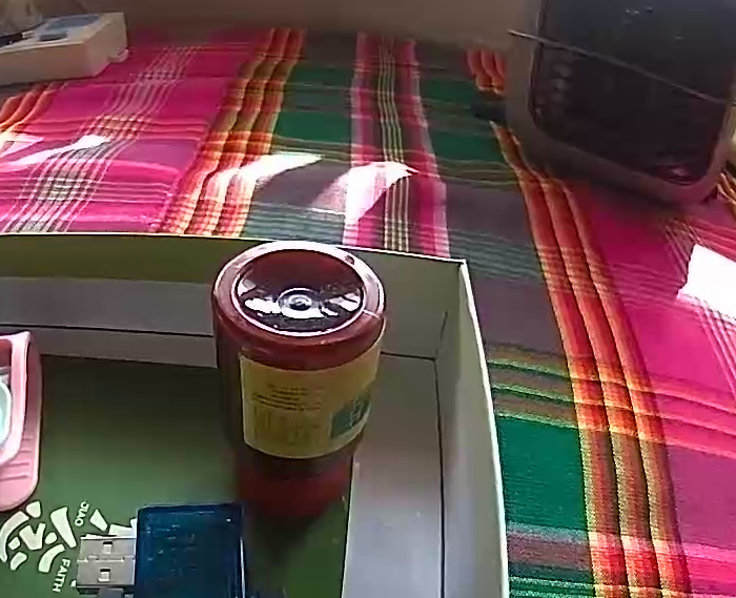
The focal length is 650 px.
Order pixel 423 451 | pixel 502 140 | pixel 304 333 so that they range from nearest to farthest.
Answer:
1. pixel 304 333
2. pixel 423 451
3. pixel 502 140

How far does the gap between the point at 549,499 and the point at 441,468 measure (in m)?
0.031

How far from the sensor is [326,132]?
31.0cm

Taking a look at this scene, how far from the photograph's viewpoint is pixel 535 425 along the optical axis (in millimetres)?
179

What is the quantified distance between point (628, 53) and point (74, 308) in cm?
25.8

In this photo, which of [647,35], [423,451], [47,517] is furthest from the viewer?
[647,35]

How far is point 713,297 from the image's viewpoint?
25.2cm

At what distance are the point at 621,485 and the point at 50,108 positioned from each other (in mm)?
327

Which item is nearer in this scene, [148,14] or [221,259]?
[221,259]

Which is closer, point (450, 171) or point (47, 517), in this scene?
point (47, 517)

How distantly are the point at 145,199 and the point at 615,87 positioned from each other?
0.713 ft

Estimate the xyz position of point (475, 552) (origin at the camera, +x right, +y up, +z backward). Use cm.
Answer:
(2.3, -4.7, -11.9)

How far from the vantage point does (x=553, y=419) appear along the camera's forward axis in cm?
18.2

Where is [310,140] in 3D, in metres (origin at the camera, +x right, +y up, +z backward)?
(-0.024, 0.075, -0.301)

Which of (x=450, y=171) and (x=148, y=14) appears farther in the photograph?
(x=148, y=14)

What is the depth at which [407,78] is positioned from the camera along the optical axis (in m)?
0.389

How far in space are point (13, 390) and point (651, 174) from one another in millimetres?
290

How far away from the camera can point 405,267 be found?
0.549 ft

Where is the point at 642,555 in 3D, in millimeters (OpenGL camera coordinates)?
(76, -60, -150)

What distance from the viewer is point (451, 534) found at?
0.140 metres

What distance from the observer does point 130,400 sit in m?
0.162

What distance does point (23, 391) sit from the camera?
13.8 centimetres

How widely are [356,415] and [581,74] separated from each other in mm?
231
